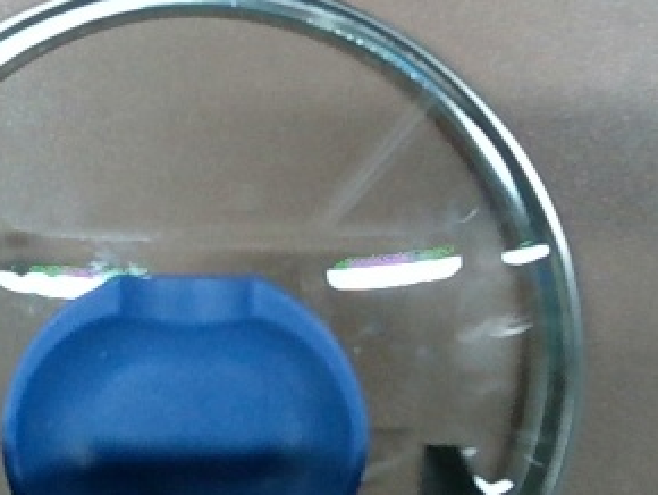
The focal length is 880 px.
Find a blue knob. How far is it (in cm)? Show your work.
Position in the image: (184, 425)
Opposite edges: (3, 434), (366, 440)
Span in pixels = √((366 − 3)² + (440 − 434)²) = 363 px
Actual span ≈ 6.1 cm
Depth = focal length × actual span ÷ span in pixels = 880 × 6.1 ÷ 363 = 14.8 cm
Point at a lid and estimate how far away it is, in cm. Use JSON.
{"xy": [189, 237], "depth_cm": 20.5}
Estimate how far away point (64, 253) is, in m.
0.204
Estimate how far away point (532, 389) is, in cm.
20.6
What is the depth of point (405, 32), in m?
0.203
